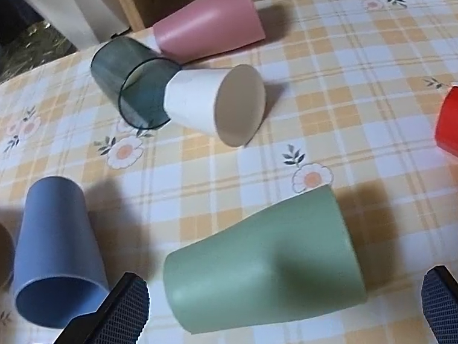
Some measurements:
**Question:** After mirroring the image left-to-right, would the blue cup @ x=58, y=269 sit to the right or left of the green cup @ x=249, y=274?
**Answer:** right

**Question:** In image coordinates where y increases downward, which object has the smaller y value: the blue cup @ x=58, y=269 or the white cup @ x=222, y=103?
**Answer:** the white cup

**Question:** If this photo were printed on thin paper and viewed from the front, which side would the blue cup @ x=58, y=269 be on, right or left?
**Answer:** left

